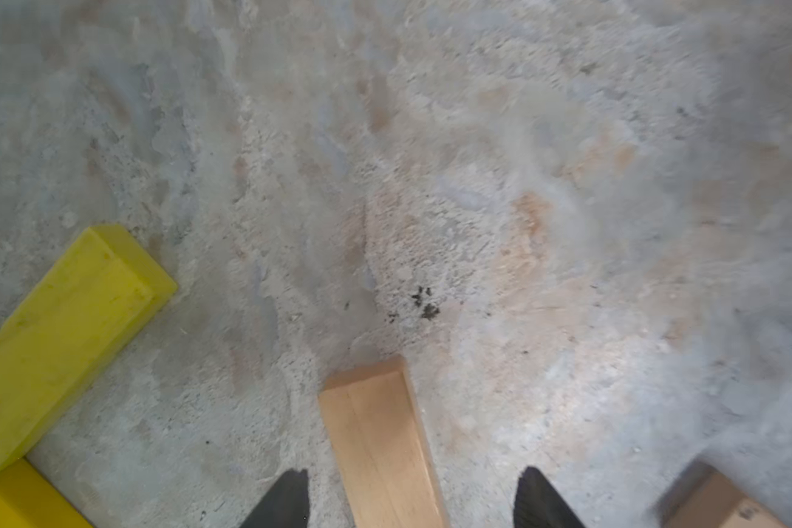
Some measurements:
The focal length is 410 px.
The yellow block @ <103, 290> sits 10.6cm from the gripper's fingertips.
